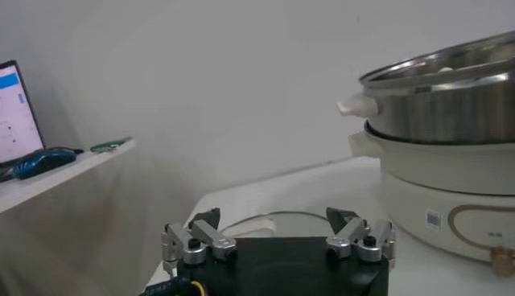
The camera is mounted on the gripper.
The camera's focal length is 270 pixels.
Any idea how wide the cream-white handle at pixel column 360, row 107 is (cm)?
=> 5.6
